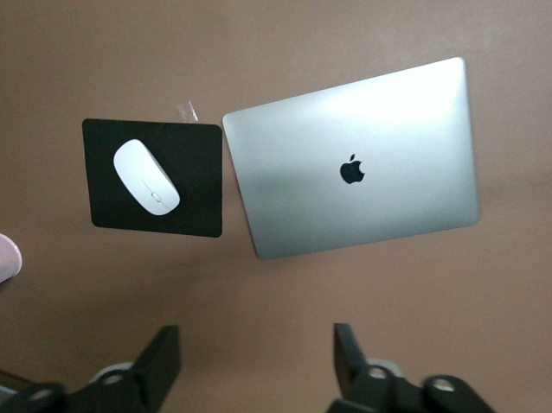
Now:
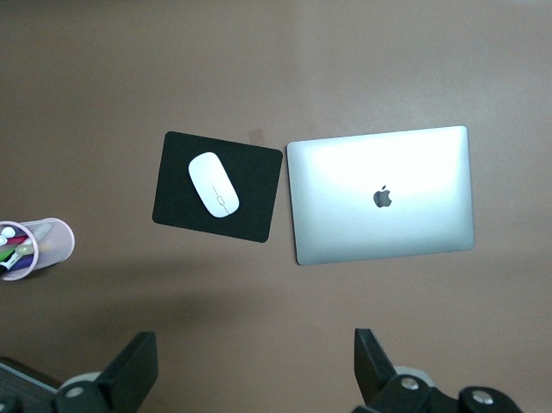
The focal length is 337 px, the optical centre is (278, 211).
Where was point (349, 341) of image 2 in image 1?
[331, 336]
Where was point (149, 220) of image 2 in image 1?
[90, 225]
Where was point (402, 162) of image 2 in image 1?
[375, 121]
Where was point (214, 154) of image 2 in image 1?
[139, 141]
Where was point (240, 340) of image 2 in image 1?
[211, 341]
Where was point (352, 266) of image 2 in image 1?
[324, 255]
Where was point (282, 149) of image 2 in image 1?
[219, 123]
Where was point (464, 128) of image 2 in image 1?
[460, 60]
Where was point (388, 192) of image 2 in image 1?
[358, 163]
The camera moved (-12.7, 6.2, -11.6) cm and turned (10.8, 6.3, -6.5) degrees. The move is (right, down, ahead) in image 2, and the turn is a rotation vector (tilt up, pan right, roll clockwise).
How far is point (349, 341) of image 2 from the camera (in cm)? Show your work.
Match in image 1: (331, 336)
Lens distortion: small
With the camera's turn undone = (331, 336) rotated by (-10.8, -6.3, 6.5) degrees = (277, 417)
Parallax in y = 417 - 341 = 76 px
Pixels from centre = 417 - 211 = 206 px
Depth = (focal length · move down - pixels from centre · move ahead) / parallax = (337 · 6.2 - 206 · (-11.6)) / 76 = (2089.4 - (-2389.6)) / 76 = 4479 / 76 = 58.9 cm
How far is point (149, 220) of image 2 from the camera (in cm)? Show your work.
Match in image 1: (90, 225)
Lens distortion: small
With the camera's turn undone = (90, 225) rotated by (-10.8, -6.3, 6.5) degrees = (29, 267)
Parallax in x = 29 - 149 = -120 px
Pixels from centre = 29 - 278 = -249 px
Depth = (focal length · move right - pixels from centre · move ahead) / parallax = (337 · (-12.7) - (-249) · (-11.6)) / (-120) = (-4279.9 - 2888.4) / (-120) = -7168.3 / (-120) = 59.7 cm
